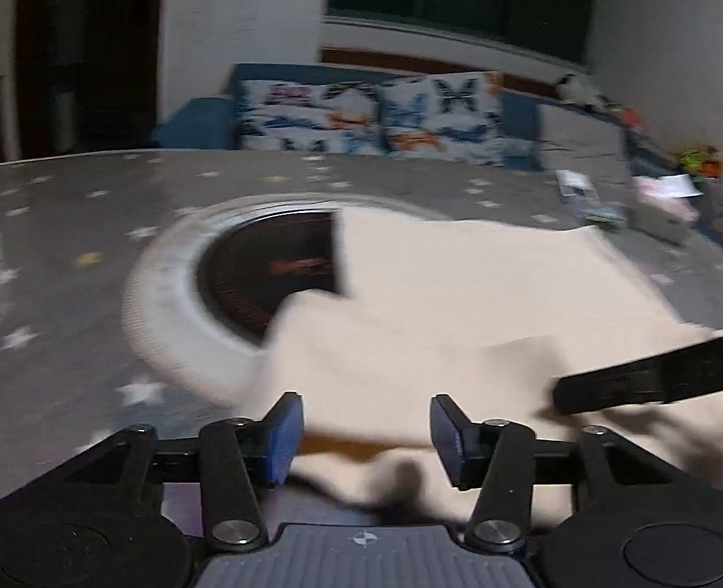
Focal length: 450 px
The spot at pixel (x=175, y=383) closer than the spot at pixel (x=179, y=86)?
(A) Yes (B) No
A
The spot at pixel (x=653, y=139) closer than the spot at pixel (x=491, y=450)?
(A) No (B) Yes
A
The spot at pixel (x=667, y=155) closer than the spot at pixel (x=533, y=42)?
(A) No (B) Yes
B
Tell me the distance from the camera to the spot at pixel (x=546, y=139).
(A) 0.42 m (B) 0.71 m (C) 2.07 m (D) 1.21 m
C
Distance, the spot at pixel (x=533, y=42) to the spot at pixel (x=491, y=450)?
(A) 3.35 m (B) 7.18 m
A
